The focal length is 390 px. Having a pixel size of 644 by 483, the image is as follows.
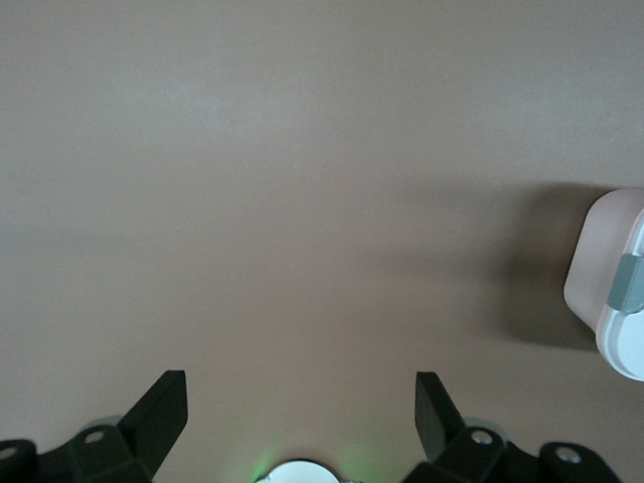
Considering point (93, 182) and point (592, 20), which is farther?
point (93, 182)

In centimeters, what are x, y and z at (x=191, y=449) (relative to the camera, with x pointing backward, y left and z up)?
(-70.0, 24.1, -36.8)

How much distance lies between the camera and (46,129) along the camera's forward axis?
57.0 cm

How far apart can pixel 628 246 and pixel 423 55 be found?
13.40 inches

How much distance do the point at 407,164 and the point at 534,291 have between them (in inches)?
10.96

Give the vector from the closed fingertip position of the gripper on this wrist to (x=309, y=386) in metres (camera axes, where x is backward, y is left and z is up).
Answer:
(-0.490, 0.016, -0.175)

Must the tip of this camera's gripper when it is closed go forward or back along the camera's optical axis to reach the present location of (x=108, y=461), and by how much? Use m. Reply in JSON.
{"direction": "back", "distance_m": 0.071}

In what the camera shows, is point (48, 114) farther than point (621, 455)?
No

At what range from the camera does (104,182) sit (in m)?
0.585

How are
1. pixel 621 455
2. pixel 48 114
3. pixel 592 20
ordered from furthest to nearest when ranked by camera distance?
1. pixel 621 455
2. pixel 48 114
3. pixel 592 20

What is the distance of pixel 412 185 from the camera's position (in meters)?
0.564

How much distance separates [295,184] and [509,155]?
1.007 ft

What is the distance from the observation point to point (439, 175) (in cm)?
55.8

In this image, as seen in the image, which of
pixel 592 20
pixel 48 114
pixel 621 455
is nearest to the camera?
pixel 592 20

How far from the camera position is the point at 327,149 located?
55.7 centimetres

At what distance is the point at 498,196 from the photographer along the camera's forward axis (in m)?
0.561

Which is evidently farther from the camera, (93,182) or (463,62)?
(93,182)

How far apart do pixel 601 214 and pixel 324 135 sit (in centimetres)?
38.8

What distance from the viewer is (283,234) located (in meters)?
0.591

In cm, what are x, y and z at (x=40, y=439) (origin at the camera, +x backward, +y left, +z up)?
(-71.0, 52.2, -35.5)

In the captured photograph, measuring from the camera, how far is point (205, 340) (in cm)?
64.3

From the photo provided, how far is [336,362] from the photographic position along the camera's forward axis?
2.101 ft

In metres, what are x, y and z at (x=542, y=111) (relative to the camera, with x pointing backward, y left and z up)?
(-0.529, -0.298, 0.184)

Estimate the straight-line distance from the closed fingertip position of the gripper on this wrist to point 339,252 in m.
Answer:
0.434

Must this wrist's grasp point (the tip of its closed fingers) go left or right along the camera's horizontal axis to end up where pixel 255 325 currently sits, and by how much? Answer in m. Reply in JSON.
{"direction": "left", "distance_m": 0.103}

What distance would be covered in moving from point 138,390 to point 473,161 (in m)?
0.663

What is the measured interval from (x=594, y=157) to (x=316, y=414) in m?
0.582
